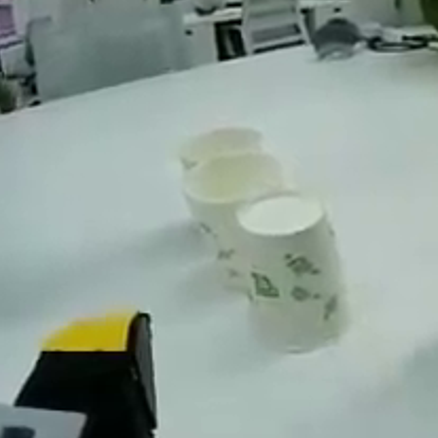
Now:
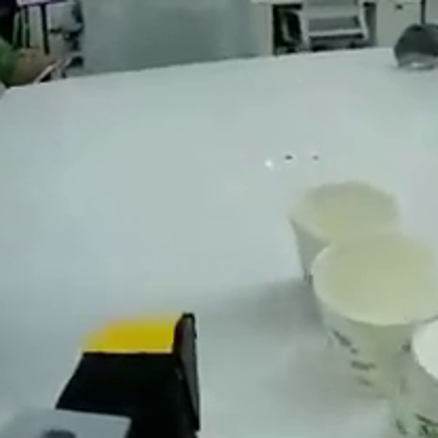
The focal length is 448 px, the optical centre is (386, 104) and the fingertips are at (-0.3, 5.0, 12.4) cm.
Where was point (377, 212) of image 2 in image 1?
[264, 166]
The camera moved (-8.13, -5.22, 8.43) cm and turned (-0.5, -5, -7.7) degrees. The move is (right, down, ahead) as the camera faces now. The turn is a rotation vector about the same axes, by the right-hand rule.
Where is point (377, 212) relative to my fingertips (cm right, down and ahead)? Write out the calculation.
Same point in image 1: (264, 166)
Lens distortion: too large to triangulate
Estimated depth: about 29.2 cm
Right of the camera: about -0.6 cm
Down from the camera: about 7.2 cm
From the fingertips = (right, down, depth) - fingertips = (-0.6, 7.2, 29.2) - (-0.3, 5.0, 12.4) = (-0.3, 2.2, 16.8) cm
Between the fingers? no
